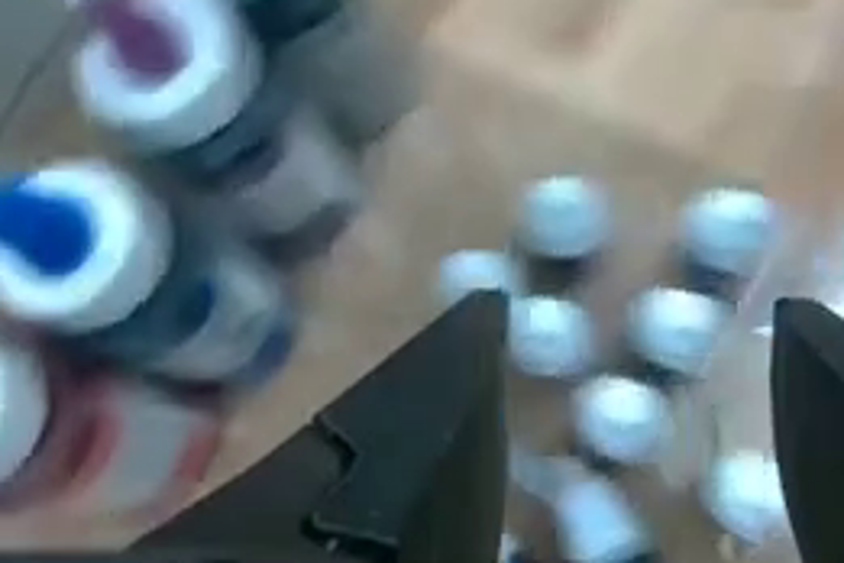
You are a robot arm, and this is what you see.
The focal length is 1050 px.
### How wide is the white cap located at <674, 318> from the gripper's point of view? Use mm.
20 mm

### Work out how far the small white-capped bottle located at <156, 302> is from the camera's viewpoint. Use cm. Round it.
19 cm

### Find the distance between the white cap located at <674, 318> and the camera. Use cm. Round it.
23 cm

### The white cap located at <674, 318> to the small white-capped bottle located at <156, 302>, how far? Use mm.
104 mm

